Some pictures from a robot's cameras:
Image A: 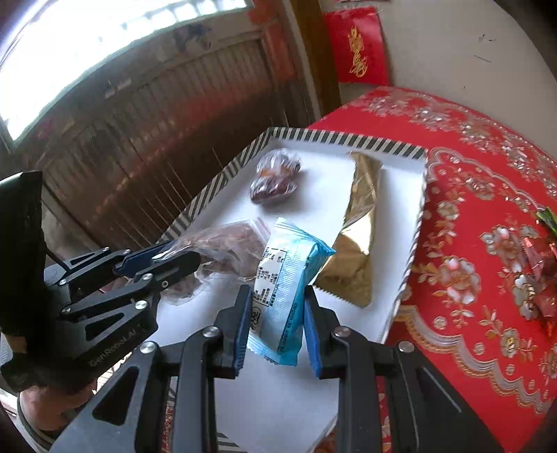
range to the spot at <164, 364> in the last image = 6.3 cm
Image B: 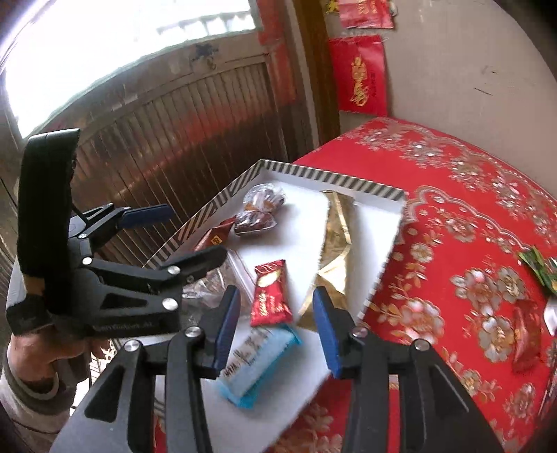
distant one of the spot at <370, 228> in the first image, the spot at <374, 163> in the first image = the spot at <374, 163> in the first image
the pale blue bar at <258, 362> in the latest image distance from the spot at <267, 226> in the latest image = 14.4 cm
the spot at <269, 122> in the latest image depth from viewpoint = 54.5 cm
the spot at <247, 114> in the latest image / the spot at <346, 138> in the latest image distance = 26.0 cm
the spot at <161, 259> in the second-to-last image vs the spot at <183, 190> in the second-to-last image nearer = the spot at <161, 259> in the second-to-last image
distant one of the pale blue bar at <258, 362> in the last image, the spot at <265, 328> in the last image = the spot at <265, 328> in the last image
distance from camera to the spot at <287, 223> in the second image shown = 26.8 cm
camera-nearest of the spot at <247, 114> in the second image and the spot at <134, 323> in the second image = the spot at <134, 323> in the second image
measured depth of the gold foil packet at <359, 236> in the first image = 15.0 cm
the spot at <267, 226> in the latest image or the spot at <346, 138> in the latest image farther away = the spot at <346, 138> in the latest image
